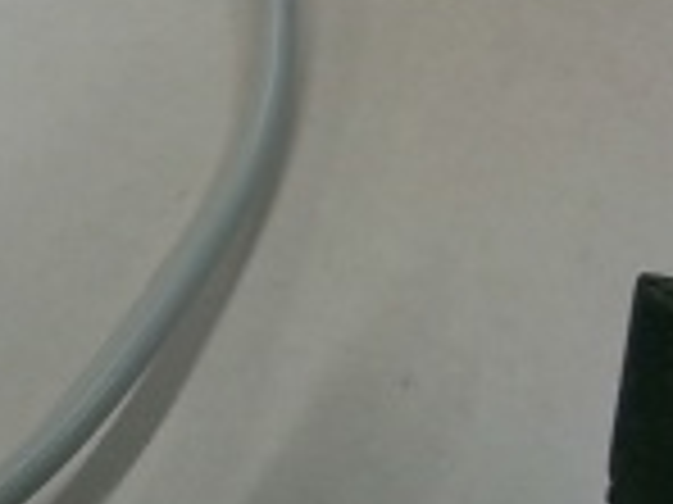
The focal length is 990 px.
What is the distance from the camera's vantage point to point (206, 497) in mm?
164

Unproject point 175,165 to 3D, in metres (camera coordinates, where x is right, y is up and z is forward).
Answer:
(-0.034, 0.018, 0.201)

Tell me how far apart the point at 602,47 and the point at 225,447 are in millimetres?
118

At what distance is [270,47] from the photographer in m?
0.21

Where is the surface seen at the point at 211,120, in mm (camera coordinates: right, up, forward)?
(-27, 28, 207)

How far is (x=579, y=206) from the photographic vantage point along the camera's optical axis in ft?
0.65

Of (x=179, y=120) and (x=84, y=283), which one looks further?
(x=179, y=120)

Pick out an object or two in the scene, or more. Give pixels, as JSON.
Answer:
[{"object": "cable", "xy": [243, 170]}]

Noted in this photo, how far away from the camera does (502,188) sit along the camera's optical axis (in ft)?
0.66

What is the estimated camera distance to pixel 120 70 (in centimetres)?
21.4

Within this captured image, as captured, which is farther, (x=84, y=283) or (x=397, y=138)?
(x=397, y=138)

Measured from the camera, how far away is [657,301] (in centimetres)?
9.6

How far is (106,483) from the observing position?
6.49 inches

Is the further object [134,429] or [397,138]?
[397,138]

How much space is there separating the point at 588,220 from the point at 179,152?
0.08 m

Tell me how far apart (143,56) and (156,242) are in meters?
0.05

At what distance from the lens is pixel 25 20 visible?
222 mm

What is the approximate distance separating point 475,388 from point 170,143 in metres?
0.08
